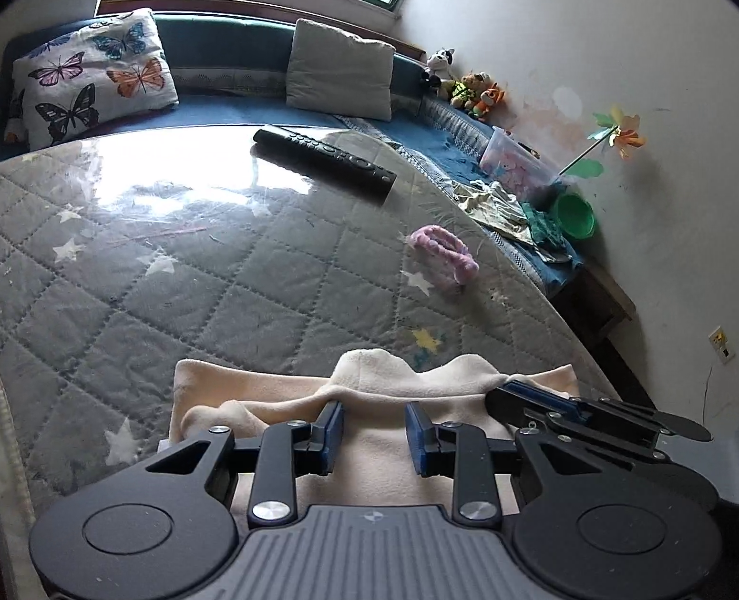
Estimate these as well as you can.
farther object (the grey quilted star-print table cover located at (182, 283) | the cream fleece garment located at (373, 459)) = grey quilted star-print table cover
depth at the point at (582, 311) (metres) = 1.504
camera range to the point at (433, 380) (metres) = 0.191
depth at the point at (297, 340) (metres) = 0.205
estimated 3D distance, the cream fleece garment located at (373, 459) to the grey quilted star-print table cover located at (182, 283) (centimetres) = 15.3
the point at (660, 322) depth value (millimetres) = 1295
